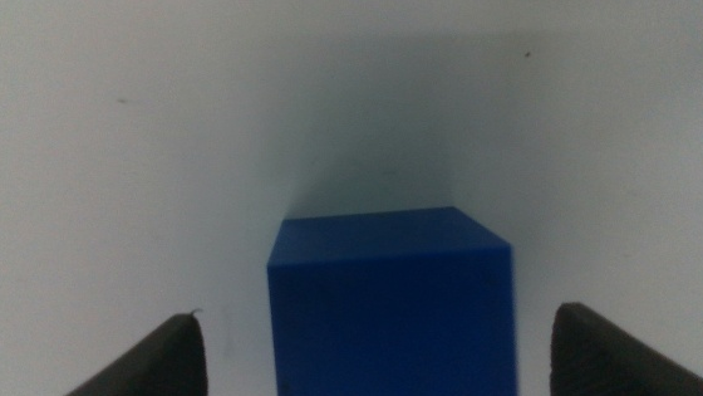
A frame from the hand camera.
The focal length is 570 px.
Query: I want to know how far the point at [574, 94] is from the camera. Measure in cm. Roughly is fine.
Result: It's 17 cm away.
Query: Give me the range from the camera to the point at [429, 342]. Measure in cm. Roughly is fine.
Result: It's roughly 13 cm from the lens.
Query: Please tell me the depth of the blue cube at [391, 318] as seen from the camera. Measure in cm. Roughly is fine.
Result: About 12 cm.
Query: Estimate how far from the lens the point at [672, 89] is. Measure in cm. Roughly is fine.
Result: I'd estimate 17 cm.
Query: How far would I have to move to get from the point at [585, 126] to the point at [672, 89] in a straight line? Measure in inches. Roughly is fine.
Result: They're about 1 in apart.
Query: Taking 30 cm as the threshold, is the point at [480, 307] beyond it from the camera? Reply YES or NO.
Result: NO
